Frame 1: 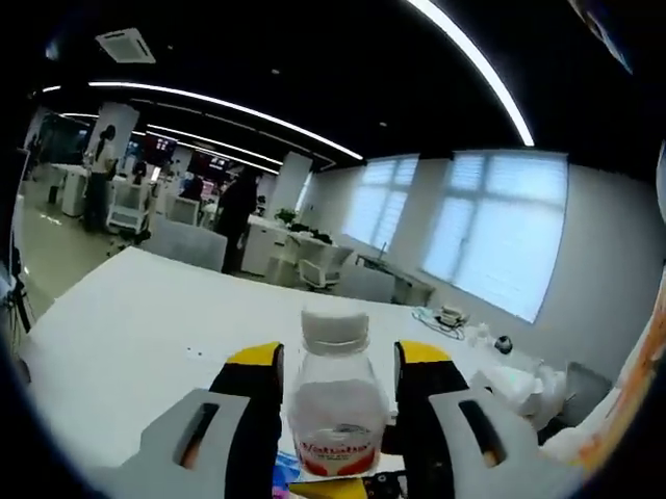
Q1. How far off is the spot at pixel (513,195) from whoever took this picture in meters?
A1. 1.84 m

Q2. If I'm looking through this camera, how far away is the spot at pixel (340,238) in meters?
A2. 4.66 m

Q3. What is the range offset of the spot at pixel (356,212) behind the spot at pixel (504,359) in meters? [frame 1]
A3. 3.52 m

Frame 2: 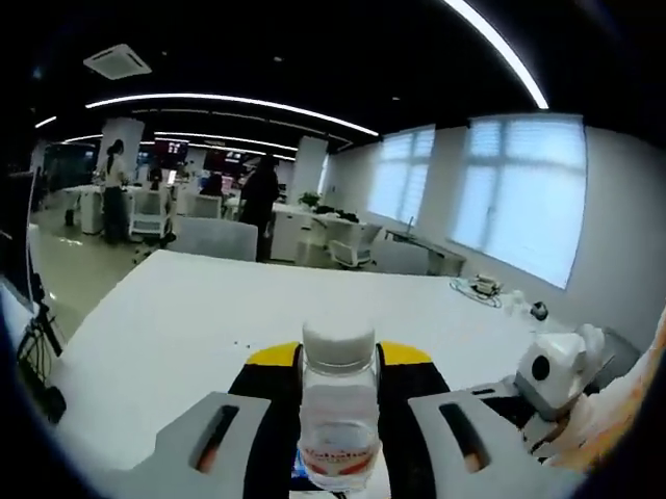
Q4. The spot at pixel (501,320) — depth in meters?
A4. 0.88 m

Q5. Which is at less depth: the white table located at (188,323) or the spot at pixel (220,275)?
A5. the white table located at (188,323)

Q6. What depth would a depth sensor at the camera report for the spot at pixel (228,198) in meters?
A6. 2.94 m

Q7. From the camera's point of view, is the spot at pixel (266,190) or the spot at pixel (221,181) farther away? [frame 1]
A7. the spot at pixel (266,190)

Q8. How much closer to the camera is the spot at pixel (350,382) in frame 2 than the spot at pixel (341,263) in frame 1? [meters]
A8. 2.83 m

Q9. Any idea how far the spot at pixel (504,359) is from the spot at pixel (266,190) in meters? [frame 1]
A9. 5.77 m

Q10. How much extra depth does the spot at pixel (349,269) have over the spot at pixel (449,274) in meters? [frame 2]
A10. 0.53 m

